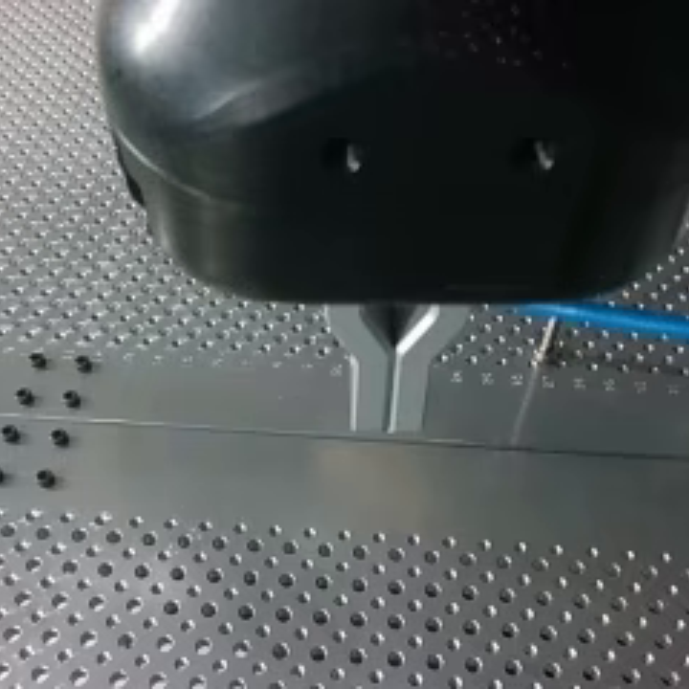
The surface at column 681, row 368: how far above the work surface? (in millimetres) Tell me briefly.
It's 0 mm up.
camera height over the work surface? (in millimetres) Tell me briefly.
It's 440 mm up.
